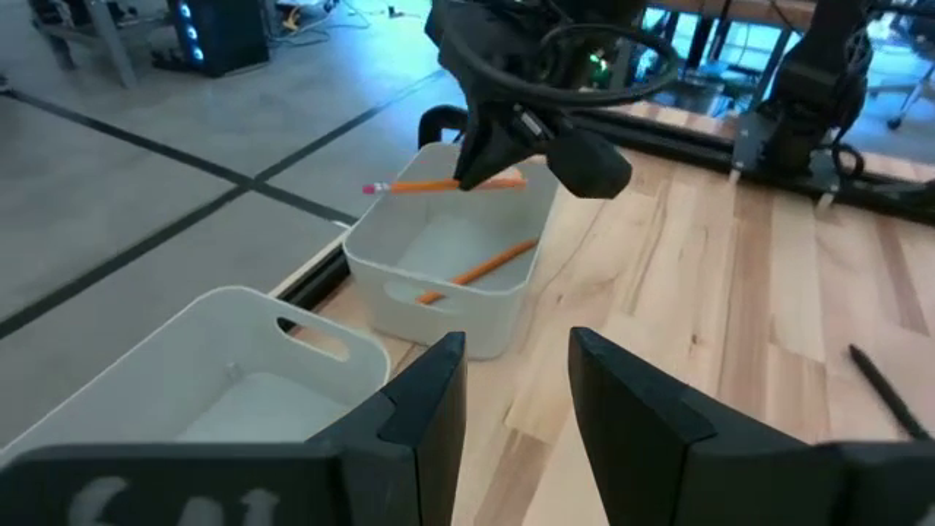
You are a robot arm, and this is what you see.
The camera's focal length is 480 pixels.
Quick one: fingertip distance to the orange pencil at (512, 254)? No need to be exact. about 356 mm
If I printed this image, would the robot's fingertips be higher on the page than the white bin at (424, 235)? no
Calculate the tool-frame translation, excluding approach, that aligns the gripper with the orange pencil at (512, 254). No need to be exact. 27 mm to the right / 90 mm down
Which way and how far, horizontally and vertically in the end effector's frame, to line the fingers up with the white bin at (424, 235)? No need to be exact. 60 mm to the left / 80 mm down
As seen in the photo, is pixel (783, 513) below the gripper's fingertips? yes
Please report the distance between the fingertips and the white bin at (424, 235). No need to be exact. about 385 mm
